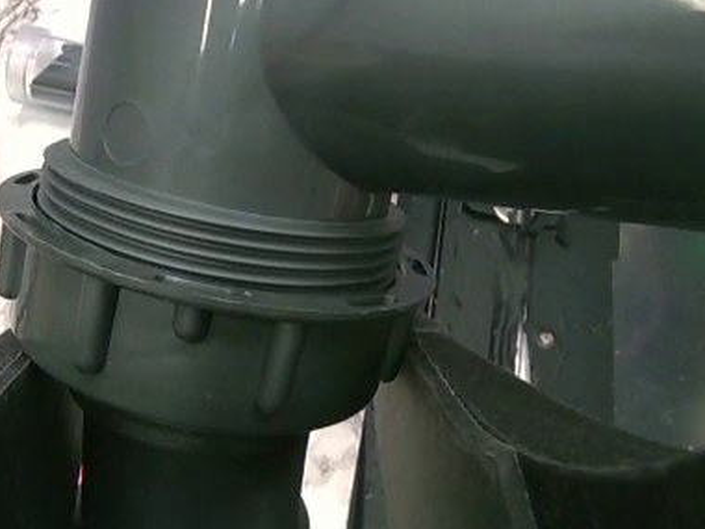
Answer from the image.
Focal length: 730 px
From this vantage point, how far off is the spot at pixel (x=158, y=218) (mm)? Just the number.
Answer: 90
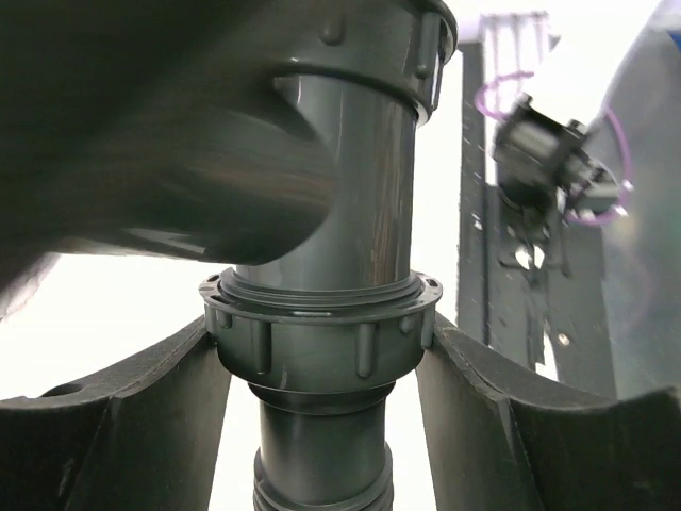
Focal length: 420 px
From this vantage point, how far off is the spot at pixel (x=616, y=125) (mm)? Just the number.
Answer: 524
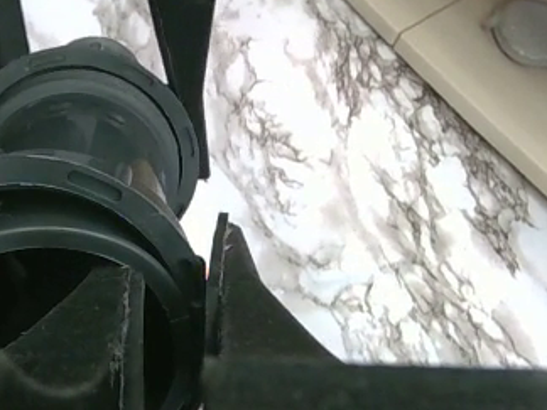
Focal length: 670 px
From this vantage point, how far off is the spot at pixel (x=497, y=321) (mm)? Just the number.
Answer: 603
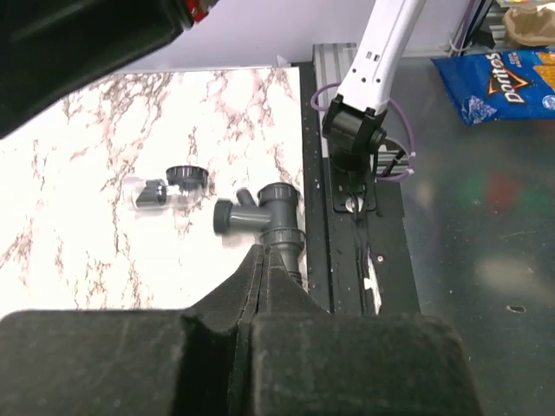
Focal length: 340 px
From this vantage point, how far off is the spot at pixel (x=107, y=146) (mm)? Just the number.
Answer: 641
